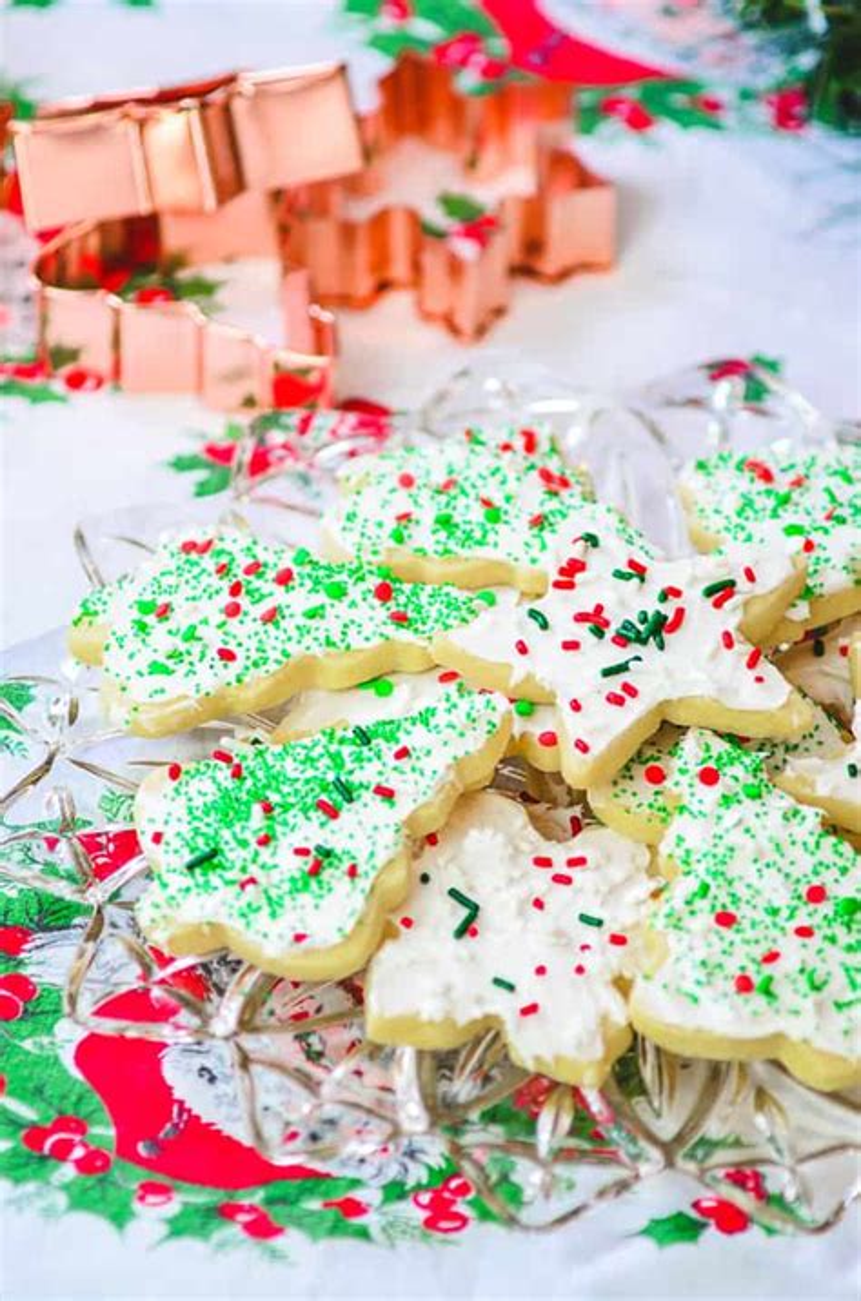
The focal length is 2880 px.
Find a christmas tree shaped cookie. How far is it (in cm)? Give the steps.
Position in the image: (251, 629)
Opposite edges: (73, 647), (491, 596)
Apparent span = √((491 - 73)² + (647 - 596)²) = 421 px
Real span ≈ 8.2 cm
Distance = focal length × real span / apparent span = 2880 × 8.2 / 421 = 56.1 cm
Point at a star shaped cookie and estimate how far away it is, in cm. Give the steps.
Position in the image: (636, 647)
Opposite edges: (436, 658), (774, 622)
Apparent span = √((774 - 436)² + (658 - 622)²) = 340 px
Real span ≈ 6.4 cm
Distance = focal length × real span / apparent span = 2880 × 6.4 / 340 = 54.2 cm
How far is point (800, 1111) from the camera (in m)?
0.503
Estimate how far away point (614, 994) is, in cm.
50.2
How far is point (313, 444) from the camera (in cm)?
65.0
